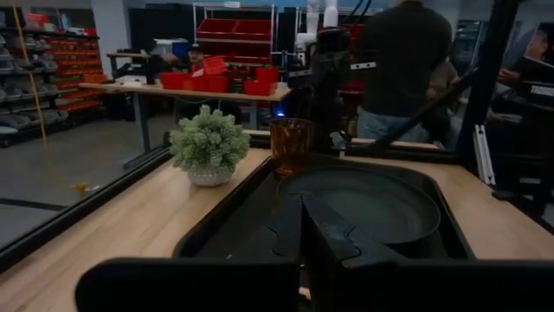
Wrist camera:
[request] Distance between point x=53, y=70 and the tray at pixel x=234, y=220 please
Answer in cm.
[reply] approx 423 centimeters
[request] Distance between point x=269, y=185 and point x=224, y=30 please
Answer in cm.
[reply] approx 353 centimeters
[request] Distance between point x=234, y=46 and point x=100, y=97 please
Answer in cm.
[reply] approx 212 centimeters
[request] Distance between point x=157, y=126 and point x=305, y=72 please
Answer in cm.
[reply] approx 358 centimeters
